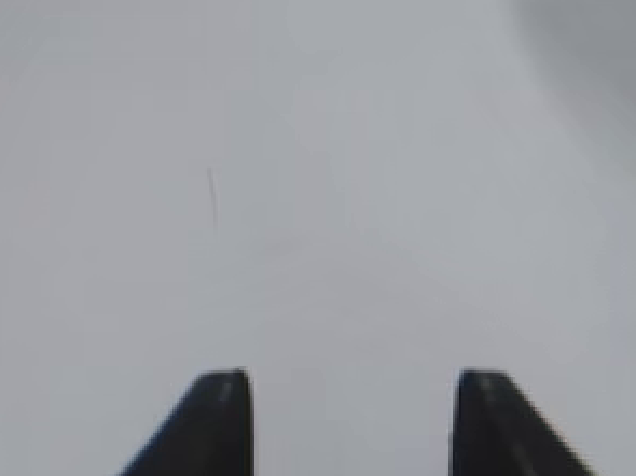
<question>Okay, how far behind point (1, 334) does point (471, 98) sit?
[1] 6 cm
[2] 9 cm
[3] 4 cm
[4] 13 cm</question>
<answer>2</answer>
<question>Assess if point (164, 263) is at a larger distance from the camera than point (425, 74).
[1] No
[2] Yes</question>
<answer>1</answer>
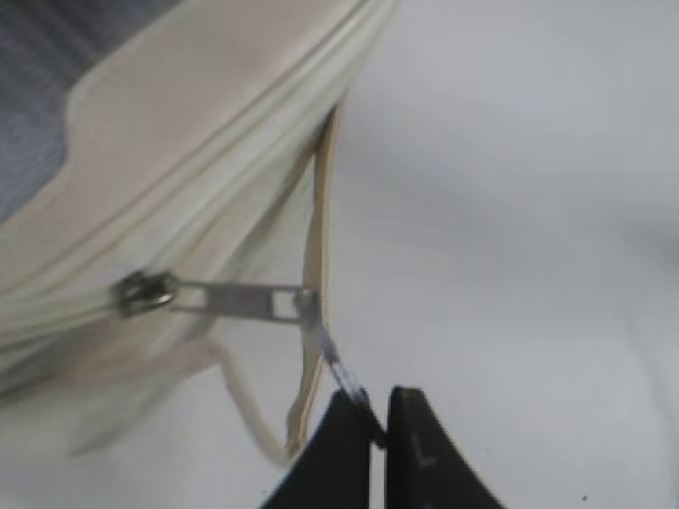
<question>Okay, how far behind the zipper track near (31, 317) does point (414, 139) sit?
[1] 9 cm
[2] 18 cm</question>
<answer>2</answer>
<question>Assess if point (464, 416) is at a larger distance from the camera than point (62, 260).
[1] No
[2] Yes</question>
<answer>2</answer>
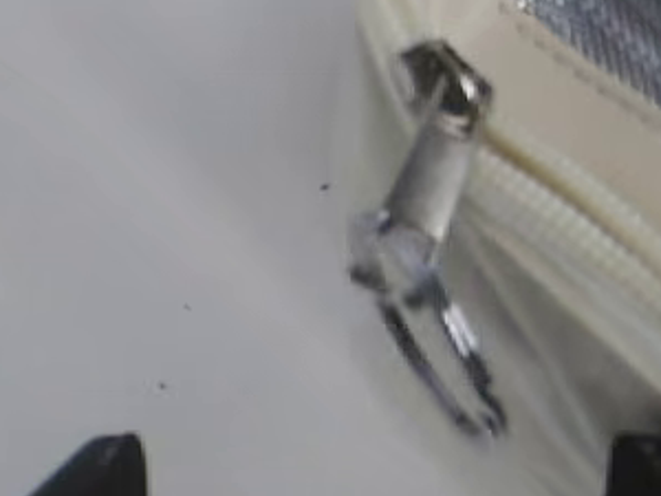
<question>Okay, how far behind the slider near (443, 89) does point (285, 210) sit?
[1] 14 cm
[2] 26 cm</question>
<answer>1</answer>
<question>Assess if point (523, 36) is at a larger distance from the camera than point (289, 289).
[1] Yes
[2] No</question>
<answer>2</answer>
